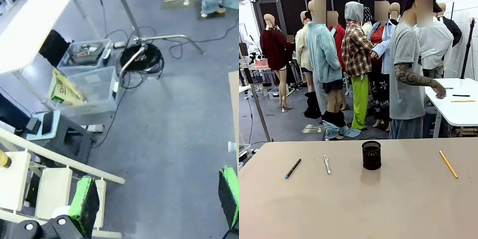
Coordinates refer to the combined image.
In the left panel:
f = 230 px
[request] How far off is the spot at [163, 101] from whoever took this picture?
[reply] around 171.6 cm
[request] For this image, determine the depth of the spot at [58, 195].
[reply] around 119.2 cm
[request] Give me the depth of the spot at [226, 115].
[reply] around 143.9 cm
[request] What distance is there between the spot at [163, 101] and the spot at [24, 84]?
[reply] around 101.4 cm
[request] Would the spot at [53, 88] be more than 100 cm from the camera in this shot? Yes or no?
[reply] yes
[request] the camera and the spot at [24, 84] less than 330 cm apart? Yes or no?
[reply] yes
